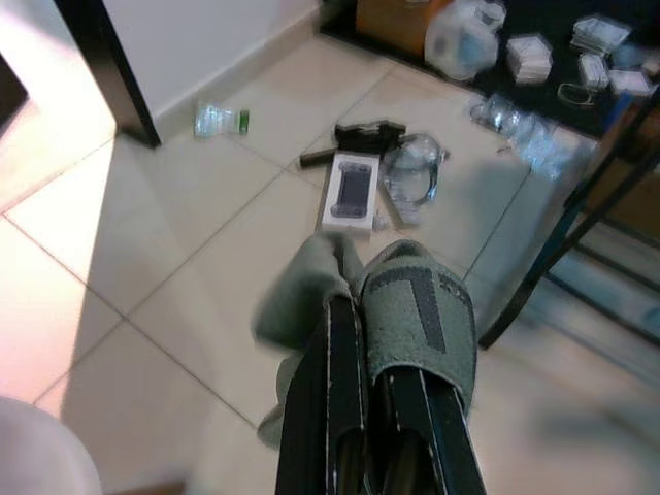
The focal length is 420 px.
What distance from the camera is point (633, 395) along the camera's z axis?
84.5 cm

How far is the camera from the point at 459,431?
0.211 ft

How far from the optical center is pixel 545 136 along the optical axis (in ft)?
3.920

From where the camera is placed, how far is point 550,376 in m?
0.856

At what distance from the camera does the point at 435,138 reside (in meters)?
1.204

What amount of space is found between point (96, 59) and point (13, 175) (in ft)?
1.248

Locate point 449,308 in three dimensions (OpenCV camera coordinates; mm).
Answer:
(23, 12, 84)

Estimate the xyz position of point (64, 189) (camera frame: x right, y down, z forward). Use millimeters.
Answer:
(-689, -148, 1068)

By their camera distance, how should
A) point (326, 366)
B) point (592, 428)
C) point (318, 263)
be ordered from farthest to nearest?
1. point (592, 428)
2. point (318, 263)
3. point (326, 366)

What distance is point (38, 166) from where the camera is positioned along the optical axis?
1089 millimetres

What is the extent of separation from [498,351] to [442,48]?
92.4 cm

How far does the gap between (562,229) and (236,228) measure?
73.1 cm

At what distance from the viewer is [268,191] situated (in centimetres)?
109.1

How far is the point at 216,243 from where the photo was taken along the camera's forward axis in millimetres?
1001

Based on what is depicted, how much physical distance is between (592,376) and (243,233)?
827 mm

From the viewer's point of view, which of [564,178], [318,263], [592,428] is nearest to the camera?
[318,263]

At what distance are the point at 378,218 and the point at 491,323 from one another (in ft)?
1.178

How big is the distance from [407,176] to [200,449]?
0.797 meters

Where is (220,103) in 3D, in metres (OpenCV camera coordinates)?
(-0.339, -0.432, 1.257)

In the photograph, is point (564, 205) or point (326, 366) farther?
point (564, 205)

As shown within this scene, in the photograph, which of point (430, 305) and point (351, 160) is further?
point (351, 160)

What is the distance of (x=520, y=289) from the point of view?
2.665ft

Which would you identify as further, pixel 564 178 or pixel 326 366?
pixel 564 178
